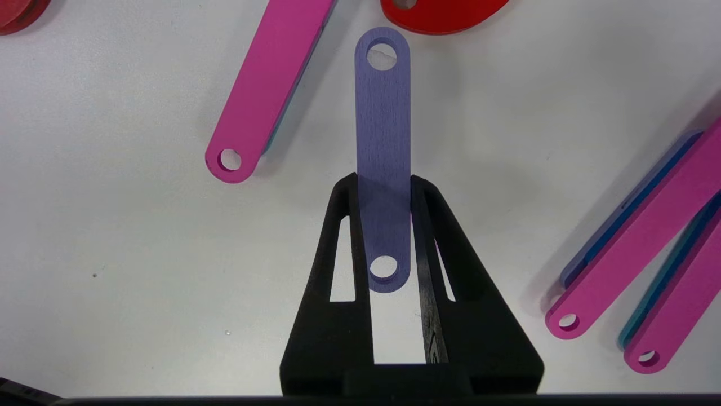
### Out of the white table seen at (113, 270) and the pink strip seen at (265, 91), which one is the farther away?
The white table.

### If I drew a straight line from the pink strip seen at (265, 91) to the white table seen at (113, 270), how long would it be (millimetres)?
119 millimetres.

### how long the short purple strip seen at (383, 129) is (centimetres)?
9.1 centimetres.

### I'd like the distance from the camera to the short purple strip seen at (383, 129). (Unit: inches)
4.7 inches.

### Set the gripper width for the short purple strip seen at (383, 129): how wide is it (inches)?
0.7 inches.

